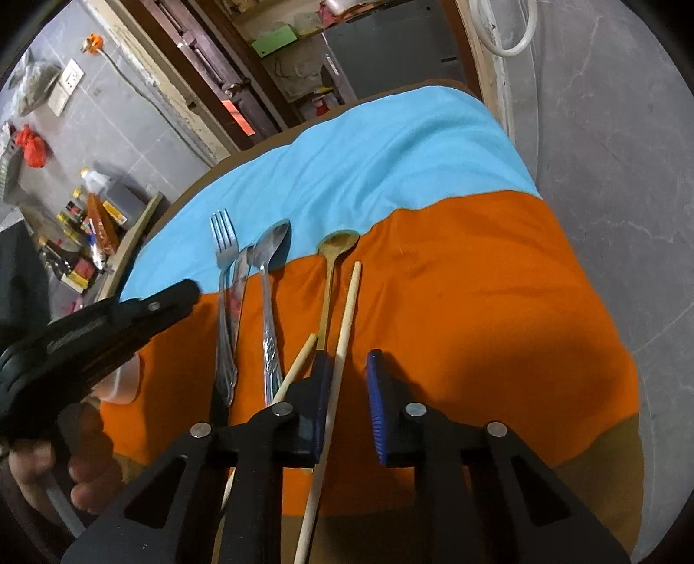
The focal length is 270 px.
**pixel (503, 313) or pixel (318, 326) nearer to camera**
pixel (503, 313)

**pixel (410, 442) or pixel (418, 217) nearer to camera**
pixel (410, 442)

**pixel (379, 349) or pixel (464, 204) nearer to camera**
pixel (379, 349)

